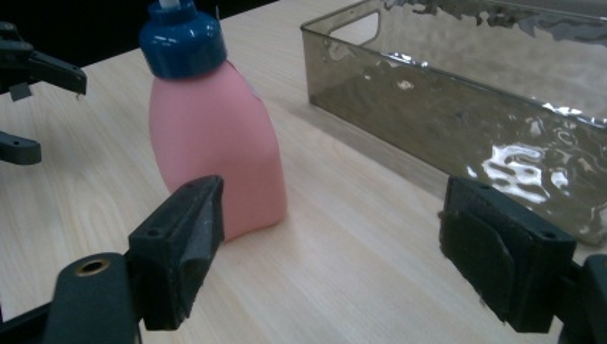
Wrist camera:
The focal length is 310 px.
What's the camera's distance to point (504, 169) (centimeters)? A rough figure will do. approx. 20cm
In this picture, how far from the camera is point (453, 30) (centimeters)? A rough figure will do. approx. 32cm
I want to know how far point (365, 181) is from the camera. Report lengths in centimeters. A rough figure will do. approx. 24cm
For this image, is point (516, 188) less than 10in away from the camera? yes
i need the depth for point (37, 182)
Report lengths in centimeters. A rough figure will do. approx. 27cm
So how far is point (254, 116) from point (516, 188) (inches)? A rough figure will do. approx. 7in
